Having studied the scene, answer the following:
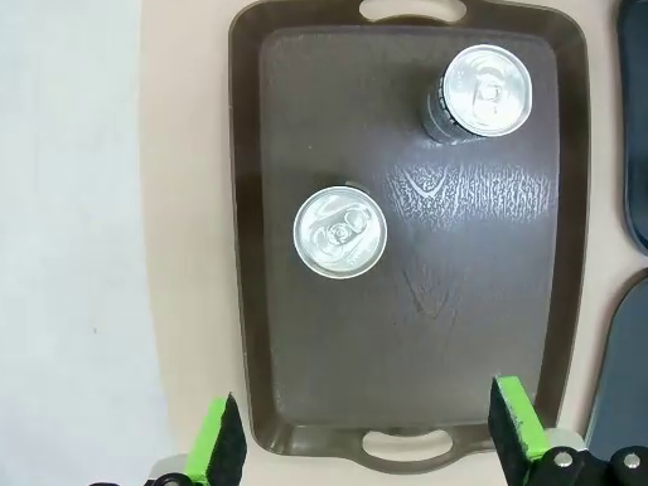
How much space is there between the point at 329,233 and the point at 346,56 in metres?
0.17

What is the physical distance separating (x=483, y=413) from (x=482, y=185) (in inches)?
8.44

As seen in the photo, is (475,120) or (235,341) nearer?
(475,120)

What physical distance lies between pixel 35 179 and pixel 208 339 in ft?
0.87

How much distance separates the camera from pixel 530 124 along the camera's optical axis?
1.131 ft

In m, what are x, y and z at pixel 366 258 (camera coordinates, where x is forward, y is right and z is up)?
(0.255, 0.024, -0.009)

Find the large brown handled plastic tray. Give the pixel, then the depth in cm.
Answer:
(455, 330), 38.2 cm

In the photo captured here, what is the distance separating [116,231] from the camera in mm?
405

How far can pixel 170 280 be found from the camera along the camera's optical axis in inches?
15.54

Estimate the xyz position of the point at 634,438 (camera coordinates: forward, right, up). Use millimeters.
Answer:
(394, 348, -216)

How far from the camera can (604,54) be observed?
0.33 m

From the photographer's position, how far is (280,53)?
34.9cm

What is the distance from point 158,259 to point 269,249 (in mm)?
104

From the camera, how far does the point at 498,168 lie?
1.159 ft

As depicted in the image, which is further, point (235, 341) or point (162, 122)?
point (235, 341)

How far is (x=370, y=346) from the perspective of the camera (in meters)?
0.39

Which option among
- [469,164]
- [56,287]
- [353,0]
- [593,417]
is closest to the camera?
[353,0]

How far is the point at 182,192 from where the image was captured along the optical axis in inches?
14.87
